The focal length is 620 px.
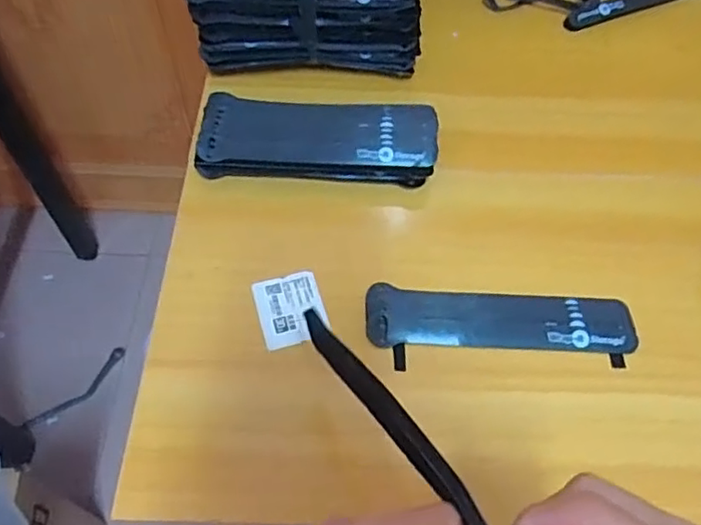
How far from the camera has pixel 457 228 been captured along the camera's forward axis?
512 mm

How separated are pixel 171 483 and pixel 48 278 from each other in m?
0.785

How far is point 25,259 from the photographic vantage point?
1.074 meters

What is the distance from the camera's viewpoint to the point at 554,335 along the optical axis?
1.510ft

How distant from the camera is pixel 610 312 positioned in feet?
1.565

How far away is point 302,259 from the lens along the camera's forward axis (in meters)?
0.497

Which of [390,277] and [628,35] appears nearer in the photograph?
[390,277]

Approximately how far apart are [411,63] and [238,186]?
0.220 meters

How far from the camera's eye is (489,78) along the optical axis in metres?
0.633

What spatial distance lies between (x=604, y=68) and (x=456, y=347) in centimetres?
37.5

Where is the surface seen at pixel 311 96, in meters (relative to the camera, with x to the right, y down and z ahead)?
(-0.039, -0.165, 0.613)

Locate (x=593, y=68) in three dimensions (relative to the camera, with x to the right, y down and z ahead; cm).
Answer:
(25.3, -20.2, 64.2)

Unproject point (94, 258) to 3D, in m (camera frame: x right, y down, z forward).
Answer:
(-0.454, -0.008, 1.093)

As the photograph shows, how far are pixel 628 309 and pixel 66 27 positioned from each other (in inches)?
29.43

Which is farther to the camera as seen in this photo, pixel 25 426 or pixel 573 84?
pixel 25 426

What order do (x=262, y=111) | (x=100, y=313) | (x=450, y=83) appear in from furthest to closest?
(x=100, y=313) > (x=450, y=83) > (x=262, y=111)

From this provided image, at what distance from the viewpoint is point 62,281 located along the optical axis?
3.495ft

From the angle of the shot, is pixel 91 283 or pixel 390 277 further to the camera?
pixel 91 283

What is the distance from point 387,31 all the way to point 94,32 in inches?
17.69

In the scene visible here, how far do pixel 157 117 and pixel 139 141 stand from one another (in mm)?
64

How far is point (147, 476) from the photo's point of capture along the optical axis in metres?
0.401

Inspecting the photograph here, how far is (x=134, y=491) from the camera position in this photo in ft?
1.294

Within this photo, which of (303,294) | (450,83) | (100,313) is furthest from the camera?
(100,313)
